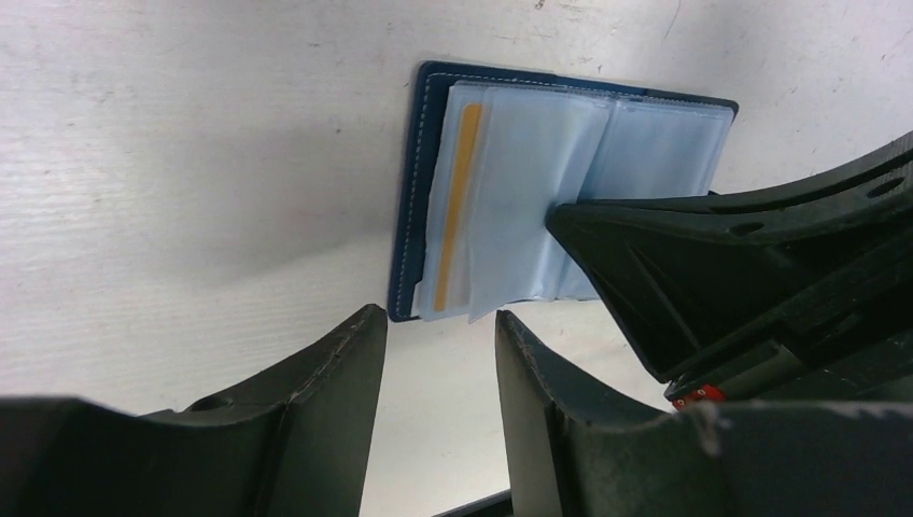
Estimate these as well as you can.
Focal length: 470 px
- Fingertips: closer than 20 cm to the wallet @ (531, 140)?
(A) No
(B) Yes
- B
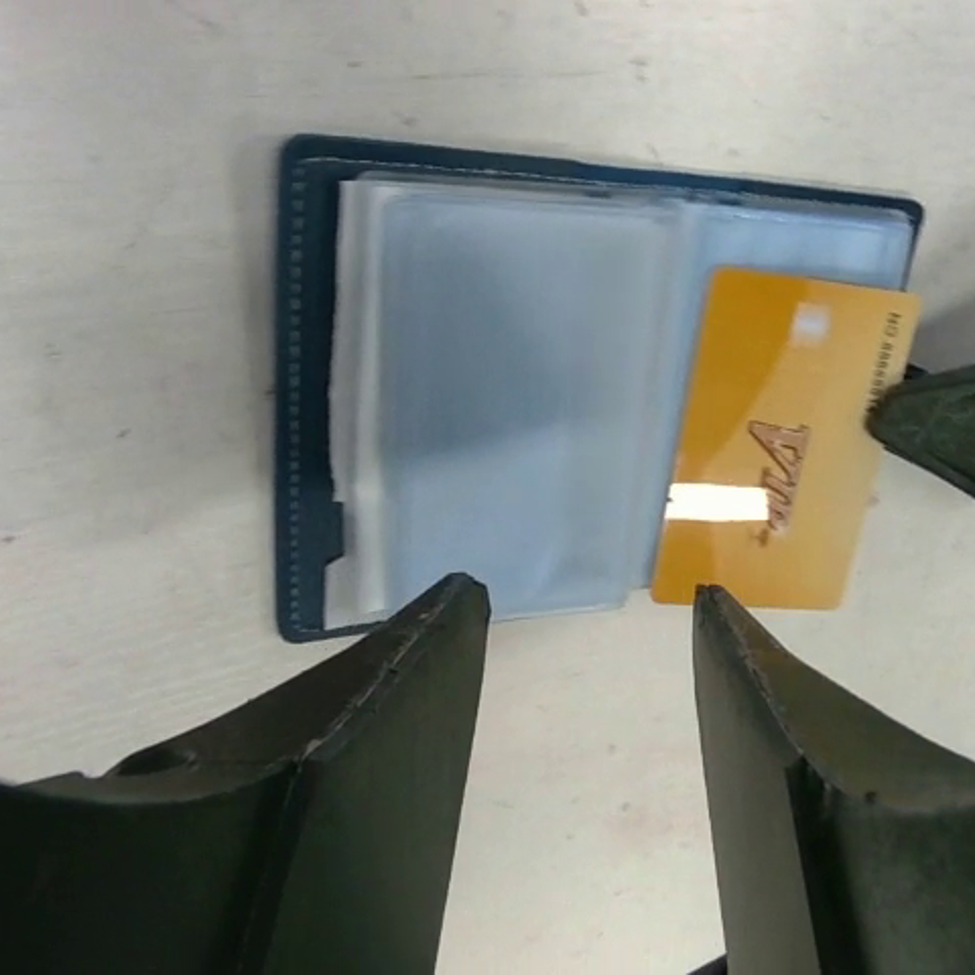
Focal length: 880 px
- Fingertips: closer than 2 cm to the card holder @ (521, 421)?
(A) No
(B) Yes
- A
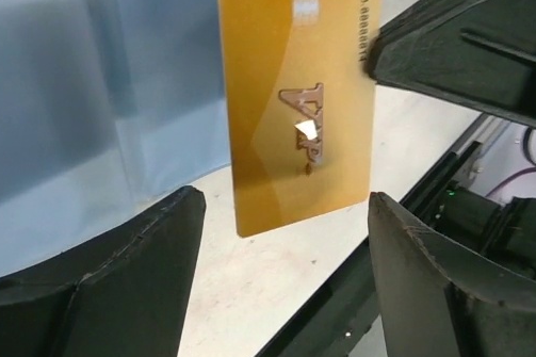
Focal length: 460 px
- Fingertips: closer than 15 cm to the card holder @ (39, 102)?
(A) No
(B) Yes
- B
